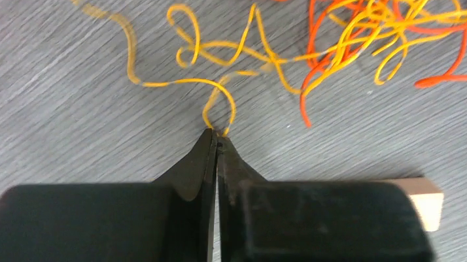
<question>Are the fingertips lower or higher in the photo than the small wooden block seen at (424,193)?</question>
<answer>The fingertips are higher in the photo.</answer>
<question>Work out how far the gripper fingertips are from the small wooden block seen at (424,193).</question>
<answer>The gap is 109 millimetres.</answer>
